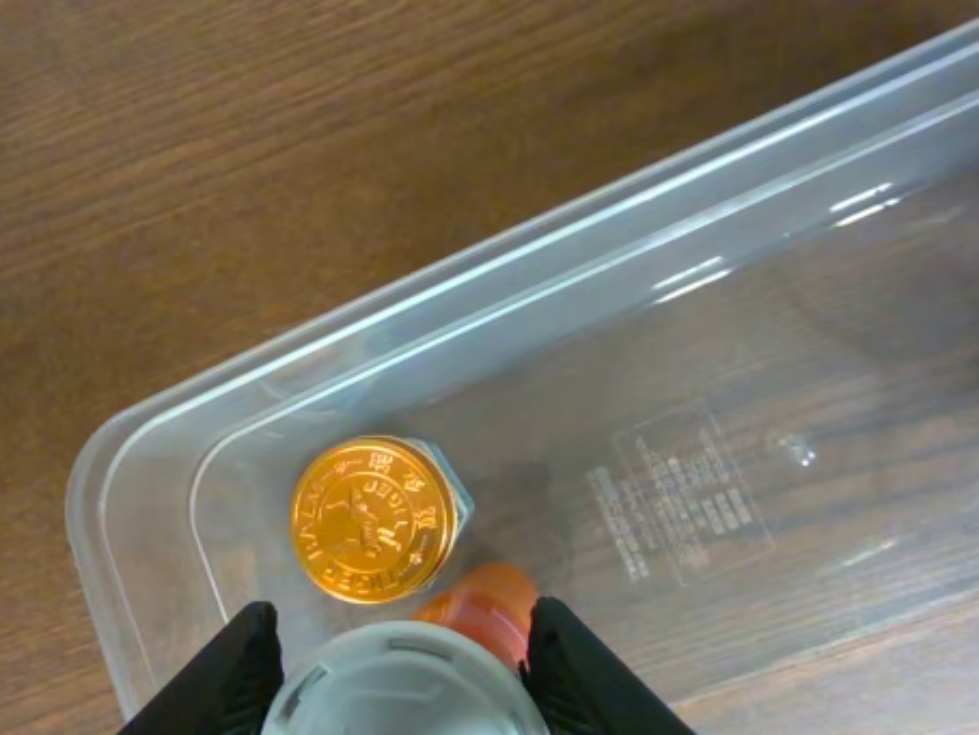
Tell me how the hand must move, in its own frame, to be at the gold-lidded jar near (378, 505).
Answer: left by 0.7 cm, down by 2.4 cm, forward by 6.4 cm
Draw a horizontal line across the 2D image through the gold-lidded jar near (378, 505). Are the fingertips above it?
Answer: no
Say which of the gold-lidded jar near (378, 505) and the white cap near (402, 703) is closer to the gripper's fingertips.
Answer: the white cap
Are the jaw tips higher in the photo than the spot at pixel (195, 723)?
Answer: yes
